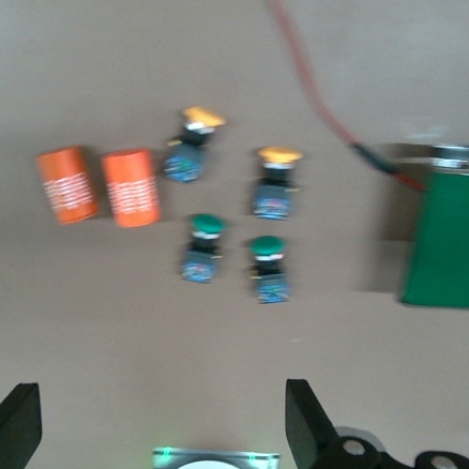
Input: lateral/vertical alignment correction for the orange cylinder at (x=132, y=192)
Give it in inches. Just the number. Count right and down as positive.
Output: [-2.2, -3.2]
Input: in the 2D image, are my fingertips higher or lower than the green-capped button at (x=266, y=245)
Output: lower
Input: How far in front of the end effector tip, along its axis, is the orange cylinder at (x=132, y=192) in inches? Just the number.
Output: 11.7
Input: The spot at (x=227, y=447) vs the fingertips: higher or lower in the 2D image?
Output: lower
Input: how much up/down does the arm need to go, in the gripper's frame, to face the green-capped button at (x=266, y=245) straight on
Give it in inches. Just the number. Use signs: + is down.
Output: -0.8
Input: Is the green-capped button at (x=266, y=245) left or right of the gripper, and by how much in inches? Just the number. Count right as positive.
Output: 3.8
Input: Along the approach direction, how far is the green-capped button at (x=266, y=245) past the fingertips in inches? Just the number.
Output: 12.9
